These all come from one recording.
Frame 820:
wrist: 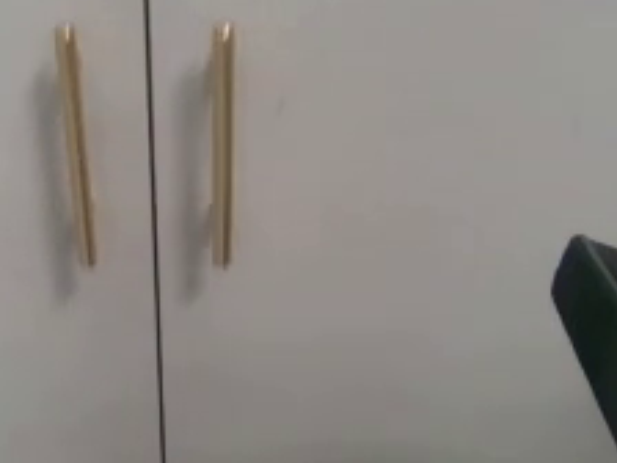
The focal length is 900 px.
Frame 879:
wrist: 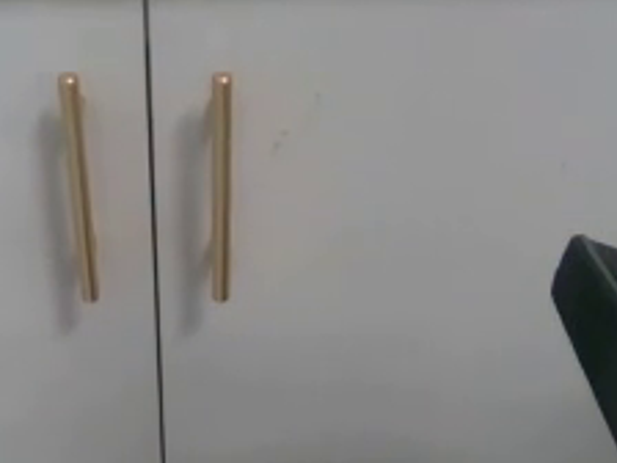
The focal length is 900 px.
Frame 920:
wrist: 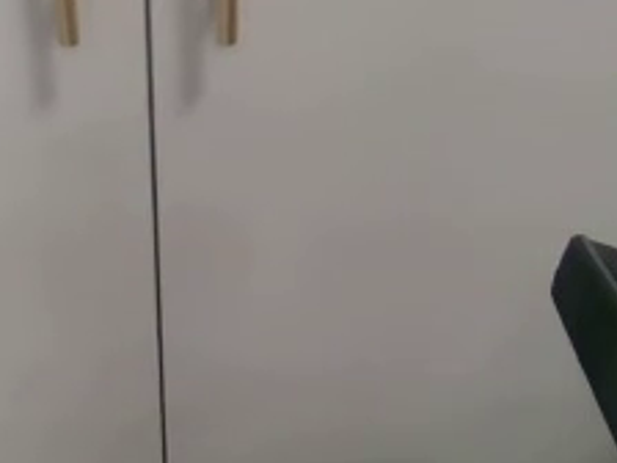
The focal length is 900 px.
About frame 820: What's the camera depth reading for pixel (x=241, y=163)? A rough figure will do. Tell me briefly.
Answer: Close to 54 cm.
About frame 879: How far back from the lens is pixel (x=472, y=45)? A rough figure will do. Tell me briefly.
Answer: 52 cm.
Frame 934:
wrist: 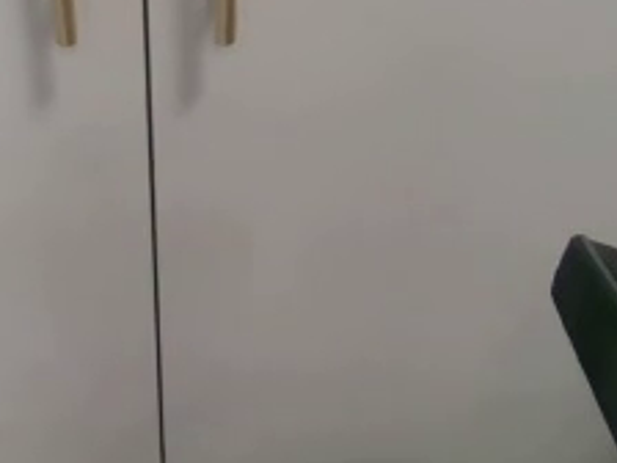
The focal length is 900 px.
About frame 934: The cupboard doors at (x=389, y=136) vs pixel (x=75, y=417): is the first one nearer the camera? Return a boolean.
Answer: True
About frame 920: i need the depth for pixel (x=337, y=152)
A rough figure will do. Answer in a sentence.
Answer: Pixel (x=337, y=152) sits about 55 cm away.
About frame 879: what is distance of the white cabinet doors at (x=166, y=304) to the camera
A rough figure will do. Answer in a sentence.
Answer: It's 59 cm away.
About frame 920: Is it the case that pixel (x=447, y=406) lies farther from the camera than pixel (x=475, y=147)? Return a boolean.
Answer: True
